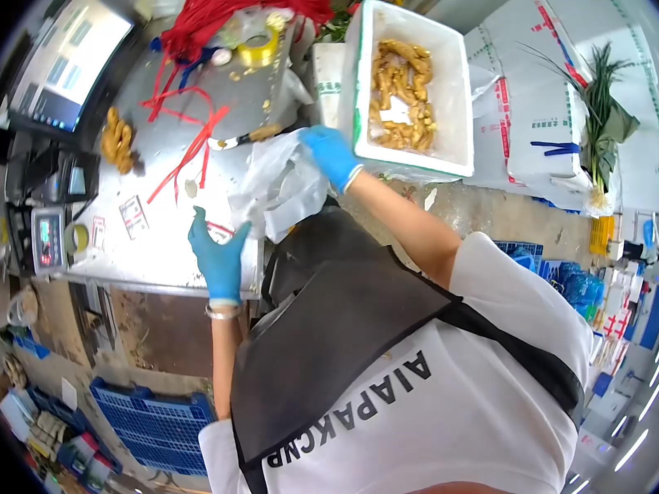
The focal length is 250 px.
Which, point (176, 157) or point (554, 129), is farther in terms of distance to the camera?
point (554, 129)

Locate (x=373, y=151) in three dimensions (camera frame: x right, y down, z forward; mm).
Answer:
(97, -216, 538)

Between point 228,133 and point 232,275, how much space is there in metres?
0.40

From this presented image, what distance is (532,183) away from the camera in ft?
2.91

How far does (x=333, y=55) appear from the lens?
0.68 m

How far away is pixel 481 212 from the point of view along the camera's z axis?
1703mm

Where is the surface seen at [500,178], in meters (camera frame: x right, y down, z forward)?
(0.891, -0.363, 1.077)

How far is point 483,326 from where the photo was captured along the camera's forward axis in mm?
164

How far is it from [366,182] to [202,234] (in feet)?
0.88

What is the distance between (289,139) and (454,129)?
546 millimetres

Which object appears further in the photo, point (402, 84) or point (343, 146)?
point (402, 84)

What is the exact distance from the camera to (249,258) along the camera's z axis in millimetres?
609

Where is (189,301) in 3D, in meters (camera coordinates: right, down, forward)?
(-0.473, 0.183, 0.745)

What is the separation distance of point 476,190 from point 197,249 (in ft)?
6.13

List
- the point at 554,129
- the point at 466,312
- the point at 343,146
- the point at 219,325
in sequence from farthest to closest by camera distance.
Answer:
the point at 554,129, the point at 343,146, the point at 219,325, the point at 466,312

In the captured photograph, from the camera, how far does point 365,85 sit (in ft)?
1.67

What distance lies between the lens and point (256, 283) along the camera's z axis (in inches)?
24.11

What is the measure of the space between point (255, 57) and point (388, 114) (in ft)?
1.53

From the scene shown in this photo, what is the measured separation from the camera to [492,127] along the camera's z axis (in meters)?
1.08

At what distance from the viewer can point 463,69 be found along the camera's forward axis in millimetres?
559

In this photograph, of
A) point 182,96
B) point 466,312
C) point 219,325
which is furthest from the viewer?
point 182,96

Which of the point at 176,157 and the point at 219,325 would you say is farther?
the point at 176,157

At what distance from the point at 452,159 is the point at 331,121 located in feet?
1.25
